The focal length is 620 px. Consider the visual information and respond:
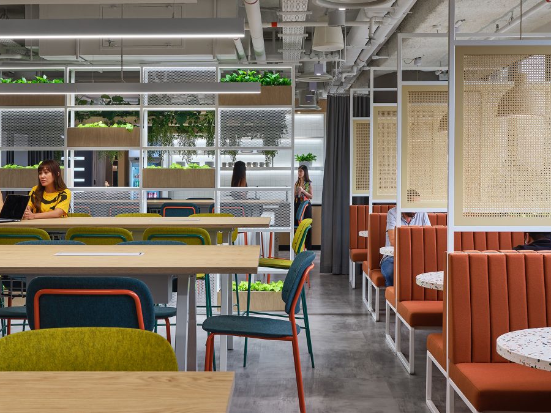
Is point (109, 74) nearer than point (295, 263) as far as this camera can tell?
No

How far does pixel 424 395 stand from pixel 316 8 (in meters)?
6.80

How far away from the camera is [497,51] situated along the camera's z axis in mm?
3284

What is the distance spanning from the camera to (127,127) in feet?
27.6

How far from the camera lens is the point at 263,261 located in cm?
507

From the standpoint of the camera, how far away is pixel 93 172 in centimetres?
1582

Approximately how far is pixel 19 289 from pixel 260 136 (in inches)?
179

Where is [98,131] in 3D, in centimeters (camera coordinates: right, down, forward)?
(-237, -101, 846)

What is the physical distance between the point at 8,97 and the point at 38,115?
425 millimetres

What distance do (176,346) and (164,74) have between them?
19.7 ft

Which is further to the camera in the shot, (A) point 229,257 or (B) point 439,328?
(B) point 439,328

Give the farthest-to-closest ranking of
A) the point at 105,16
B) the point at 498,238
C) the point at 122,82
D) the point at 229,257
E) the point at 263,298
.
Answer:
1. the point at 105,16
2. the point at 122,82
3. the point at 263,298
4. the point at 498,238
5. the point at 229,257

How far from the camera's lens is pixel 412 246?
4.63 meters

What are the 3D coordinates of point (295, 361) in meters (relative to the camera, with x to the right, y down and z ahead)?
(0.10, 0.81, 3.23)

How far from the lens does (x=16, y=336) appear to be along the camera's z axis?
1.58 meters

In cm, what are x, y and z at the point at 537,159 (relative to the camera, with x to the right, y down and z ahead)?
(145, -26, 337)

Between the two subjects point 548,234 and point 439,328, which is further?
point 439,328

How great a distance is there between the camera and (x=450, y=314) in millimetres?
3049

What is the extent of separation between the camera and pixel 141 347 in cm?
158

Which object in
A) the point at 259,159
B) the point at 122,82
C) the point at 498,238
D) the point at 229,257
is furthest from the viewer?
the point at 259,159

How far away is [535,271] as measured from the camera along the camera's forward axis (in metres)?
3.04

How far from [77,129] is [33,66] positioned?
3.85ft

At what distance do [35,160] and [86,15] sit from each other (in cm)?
575
